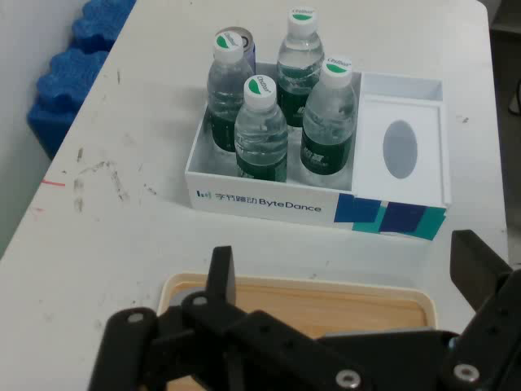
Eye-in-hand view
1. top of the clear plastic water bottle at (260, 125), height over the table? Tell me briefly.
Its top is 19.0 centimeters up.
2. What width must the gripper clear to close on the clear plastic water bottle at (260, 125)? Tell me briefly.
5.4 centimeters wide.
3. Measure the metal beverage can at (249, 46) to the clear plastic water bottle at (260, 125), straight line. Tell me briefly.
Just about 13.9 centimeters.
